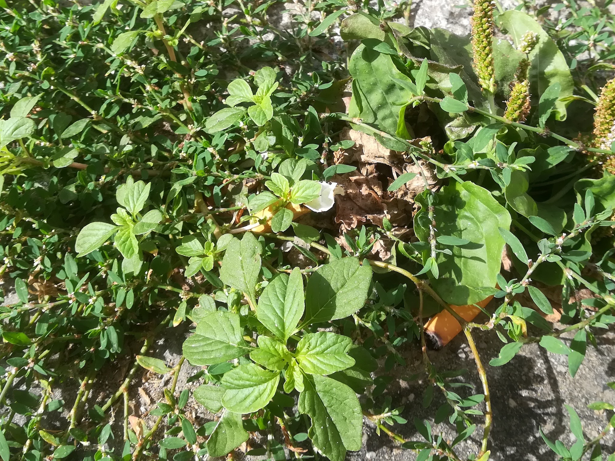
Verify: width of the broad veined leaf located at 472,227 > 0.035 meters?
No
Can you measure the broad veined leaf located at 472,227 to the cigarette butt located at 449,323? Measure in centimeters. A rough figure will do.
Just about 3 centimeters.
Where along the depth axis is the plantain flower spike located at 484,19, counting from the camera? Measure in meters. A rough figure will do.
About 0.15 meters.
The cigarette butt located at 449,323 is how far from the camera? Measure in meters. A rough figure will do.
0.16 meters from the camera.
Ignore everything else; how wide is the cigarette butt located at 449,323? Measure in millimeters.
Just about 8 millimeters.
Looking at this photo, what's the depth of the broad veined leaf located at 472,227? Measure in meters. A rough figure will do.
Depth: 0.16 meters.
